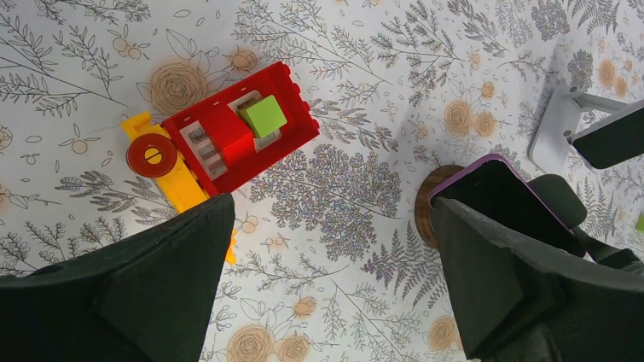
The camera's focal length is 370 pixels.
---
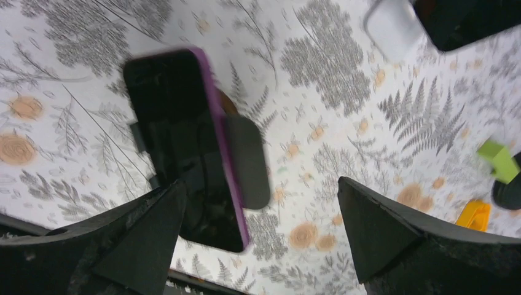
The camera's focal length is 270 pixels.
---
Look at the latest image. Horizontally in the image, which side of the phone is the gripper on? right
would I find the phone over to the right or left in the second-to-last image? right
